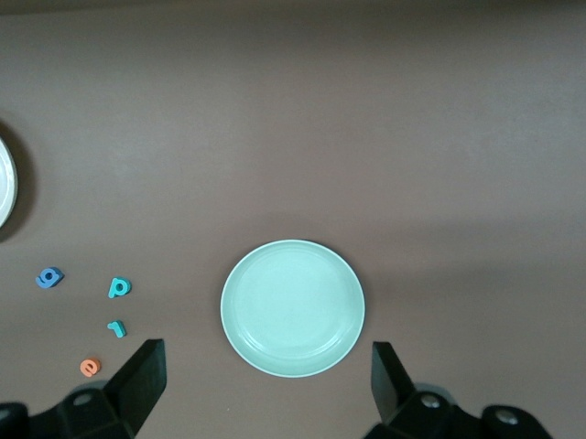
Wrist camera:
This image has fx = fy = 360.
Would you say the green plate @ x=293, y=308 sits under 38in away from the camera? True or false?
True.
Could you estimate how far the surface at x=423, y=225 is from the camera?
About 49.4cm.
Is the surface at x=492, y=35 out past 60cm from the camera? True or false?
False.
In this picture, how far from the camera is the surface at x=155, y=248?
About 50.6cm.
